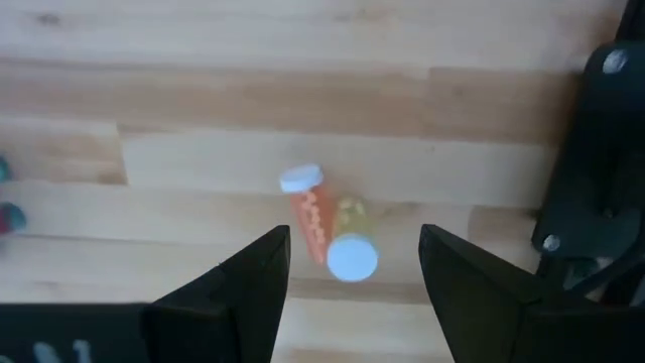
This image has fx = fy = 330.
1. Find the depth of the orange bottle at x=309, y=214. [centimetres]
23.0 cm
2. what depth is the yellow bottle at x=352, y=240 at
[centimetres]
16.6 cm
3. If I'm looking through this camera, how far away is the surface at x=537, y=173, in centimetres?
21.2 cm
